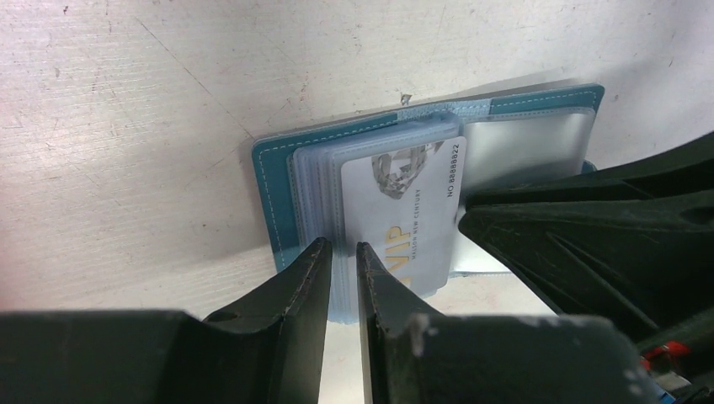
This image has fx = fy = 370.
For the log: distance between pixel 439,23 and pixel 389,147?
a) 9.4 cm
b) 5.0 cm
b
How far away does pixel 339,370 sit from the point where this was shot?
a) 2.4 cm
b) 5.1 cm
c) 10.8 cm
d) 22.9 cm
d
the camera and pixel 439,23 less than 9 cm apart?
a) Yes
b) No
b
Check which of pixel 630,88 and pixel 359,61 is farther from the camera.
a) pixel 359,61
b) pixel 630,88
b
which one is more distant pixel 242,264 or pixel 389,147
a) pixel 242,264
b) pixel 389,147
a
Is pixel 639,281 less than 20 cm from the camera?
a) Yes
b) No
a
